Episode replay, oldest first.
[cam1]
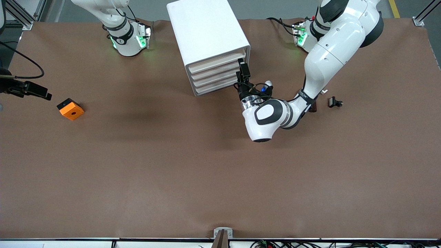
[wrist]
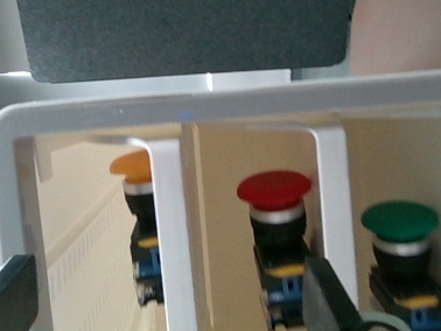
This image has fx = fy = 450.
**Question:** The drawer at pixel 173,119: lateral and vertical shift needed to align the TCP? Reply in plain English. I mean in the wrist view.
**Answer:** Jog 0.0 centimeters to the right and 5.7 centimeters up.

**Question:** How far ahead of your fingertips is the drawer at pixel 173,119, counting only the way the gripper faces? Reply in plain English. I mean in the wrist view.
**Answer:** Looks like 1.9 centimeters.

